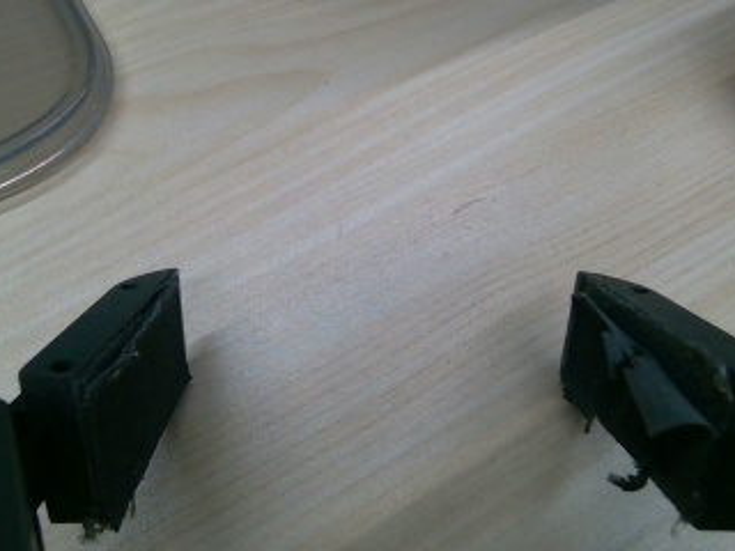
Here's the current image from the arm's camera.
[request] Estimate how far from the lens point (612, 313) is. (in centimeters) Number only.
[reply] 7.9
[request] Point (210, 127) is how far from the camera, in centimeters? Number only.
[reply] 13.2
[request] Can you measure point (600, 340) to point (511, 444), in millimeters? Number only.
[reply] 29
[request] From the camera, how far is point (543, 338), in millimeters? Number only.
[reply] 108
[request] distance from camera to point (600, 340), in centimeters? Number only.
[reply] 8.0
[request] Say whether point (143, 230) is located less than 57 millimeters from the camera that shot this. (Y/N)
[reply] N
